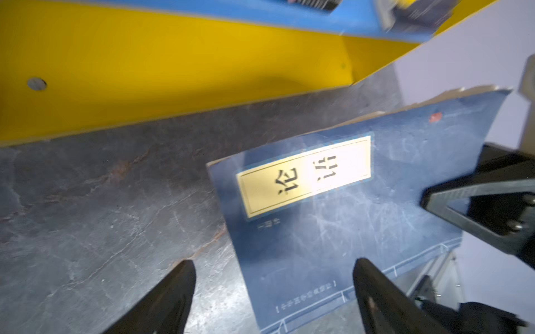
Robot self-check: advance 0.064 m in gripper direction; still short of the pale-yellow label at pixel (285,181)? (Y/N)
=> N
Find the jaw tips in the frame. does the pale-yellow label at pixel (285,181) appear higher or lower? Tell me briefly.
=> The pale-yellow label at pixel (285,181) is higher in the frame.
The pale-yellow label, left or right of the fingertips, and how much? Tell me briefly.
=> It comes to 0.009 m to the right.
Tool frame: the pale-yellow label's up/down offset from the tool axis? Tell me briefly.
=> Jog 0.029 m up.
